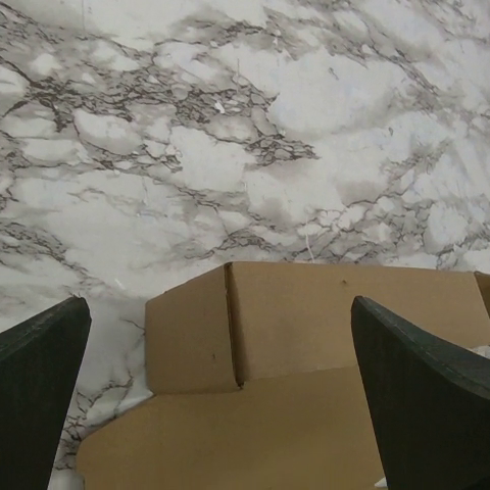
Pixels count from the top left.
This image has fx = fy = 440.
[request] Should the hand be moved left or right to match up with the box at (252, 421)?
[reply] right
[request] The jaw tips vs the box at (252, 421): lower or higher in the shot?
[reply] higher
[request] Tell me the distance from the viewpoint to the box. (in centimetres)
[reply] 27.9
